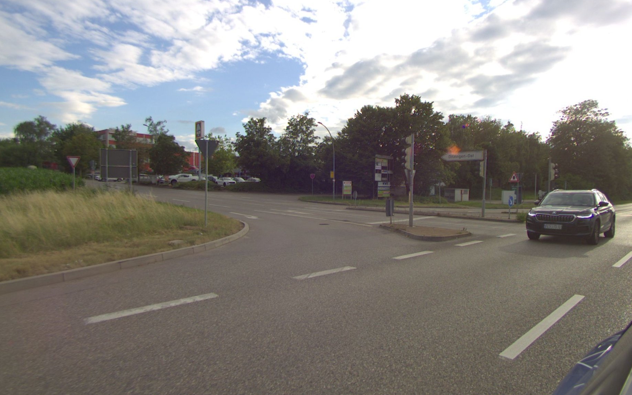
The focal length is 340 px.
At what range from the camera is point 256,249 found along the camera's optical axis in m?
9.09

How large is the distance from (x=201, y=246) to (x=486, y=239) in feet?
28.7

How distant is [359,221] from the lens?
17388 millimetres

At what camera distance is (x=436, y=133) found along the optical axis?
42.3 m

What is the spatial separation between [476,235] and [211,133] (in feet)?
205

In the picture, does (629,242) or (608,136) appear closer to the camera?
(629,242)

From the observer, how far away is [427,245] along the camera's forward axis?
10.0 meters

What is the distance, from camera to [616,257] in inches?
315

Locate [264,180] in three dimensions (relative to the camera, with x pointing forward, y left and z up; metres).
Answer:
(52.33, 7.82, 2.52)

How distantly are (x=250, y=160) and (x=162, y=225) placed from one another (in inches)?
1523

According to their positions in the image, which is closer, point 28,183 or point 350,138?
point 28,183

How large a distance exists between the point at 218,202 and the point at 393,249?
23.0m

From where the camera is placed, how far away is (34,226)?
342 inches

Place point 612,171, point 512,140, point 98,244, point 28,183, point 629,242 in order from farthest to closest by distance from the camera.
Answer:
1. point 512,140
2. point 612,171
3. point 28,183
4. point 629,242
5. point 98,244

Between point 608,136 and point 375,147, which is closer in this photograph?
point 375,147

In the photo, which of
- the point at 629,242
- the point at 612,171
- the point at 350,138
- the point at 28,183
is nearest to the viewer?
the point at 629,242

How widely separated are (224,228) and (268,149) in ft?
130

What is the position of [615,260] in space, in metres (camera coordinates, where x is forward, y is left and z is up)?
(7.51, -6.57, -1.34)

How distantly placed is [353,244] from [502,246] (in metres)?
4.19

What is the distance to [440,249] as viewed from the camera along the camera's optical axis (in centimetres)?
931

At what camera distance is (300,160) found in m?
53.4

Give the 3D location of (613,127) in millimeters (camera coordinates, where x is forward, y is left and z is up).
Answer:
(55471, -48308, 10879)

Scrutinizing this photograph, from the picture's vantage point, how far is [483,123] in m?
72.3
